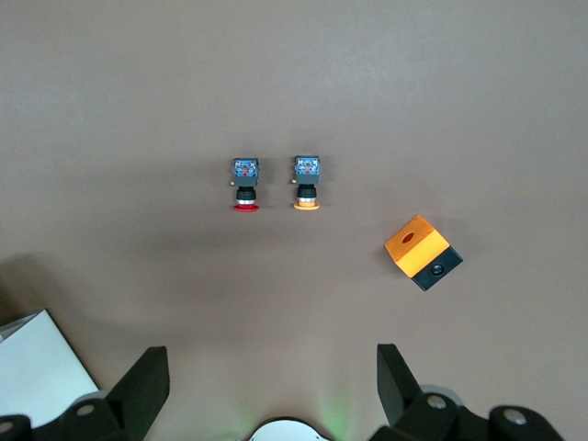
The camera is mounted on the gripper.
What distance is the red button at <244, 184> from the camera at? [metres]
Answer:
That's 0.512 metres.
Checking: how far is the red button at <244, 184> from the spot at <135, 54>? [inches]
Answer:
Around 9.1 inches.
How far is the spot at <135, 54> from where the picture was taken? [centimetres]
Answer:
I'd say 48.7 centimetres.
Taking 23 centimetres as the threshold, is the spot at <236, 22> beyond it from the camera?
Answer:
yes
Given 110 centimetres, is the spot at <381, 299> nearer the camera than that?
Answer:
yes
